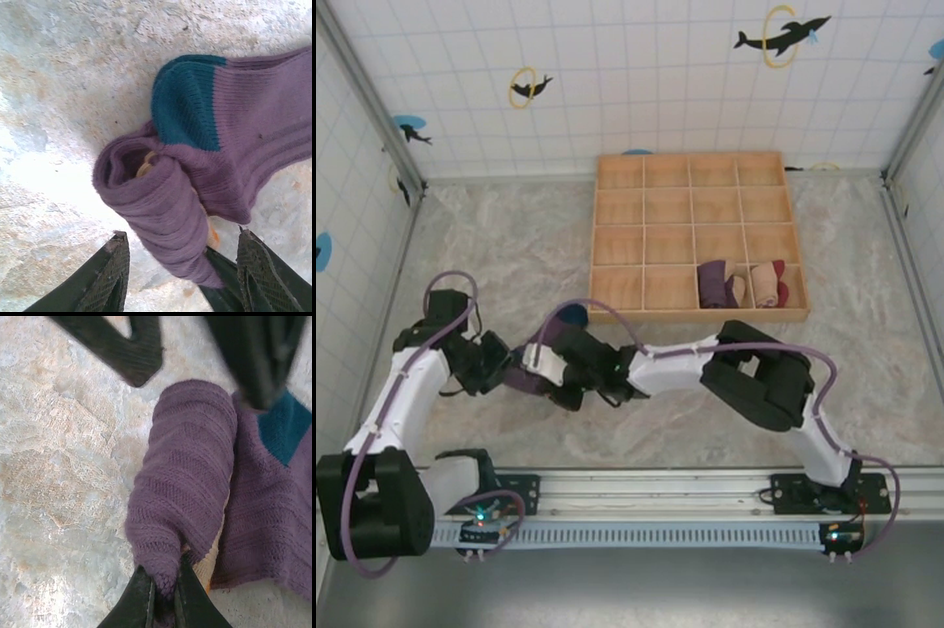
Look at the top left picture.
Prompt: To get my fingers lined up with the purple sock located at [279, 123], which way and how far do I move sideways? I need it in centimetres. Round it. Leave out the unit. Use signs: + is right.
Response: +6

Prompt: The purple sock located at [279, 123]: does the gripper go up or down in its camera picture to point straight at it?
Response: up

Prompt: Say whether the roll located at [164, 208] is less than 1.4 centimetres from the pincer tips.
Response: No.

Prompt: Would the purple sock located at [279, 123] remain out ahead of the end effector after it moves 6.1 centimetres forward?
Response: Yes.

